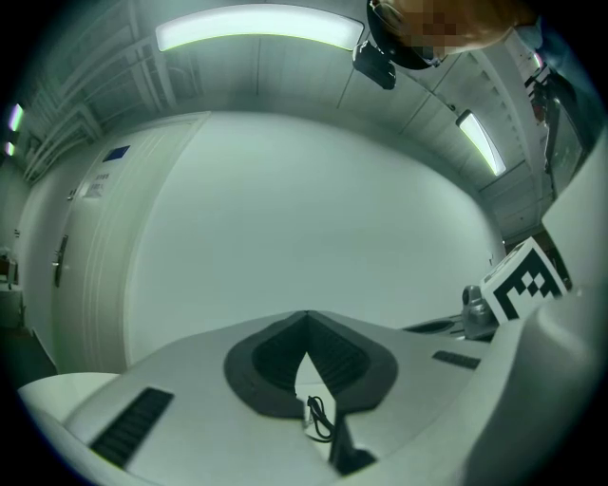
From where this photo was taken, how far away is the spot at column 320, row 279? 446 mm
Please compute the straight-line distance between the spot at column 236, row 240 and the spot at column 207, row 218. 122 mm
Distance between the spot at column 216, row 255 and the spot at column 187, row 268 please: 93 mm
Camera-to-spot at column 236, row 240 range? 409 mm
